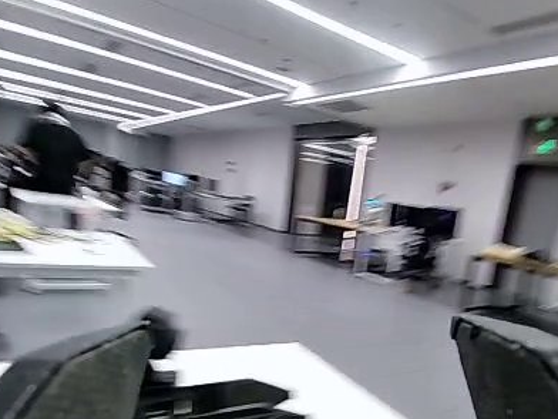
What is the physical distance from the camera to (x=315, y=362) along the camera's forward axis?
81.7 centimetres

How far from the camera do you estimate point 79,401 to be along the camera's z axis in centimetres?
6.9

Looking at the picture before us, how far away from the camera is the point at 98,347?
3.07 inches

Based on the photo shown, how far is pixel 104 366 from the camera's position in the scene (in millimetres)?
78

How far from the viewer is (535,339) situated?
0.07 metres

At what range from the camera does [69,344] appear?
0.08 metres

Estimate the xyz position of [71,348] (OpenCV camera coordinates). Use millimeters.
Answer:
(-37, 25, 77)

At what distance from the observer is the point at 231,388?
277 mm

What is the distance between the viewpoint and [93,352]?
0.08 m

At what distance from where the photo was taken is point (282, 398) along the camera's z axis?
278 mm

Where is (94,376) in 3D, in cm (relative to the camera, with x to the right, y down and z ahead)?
(-3.2, 2.9, 7.4)
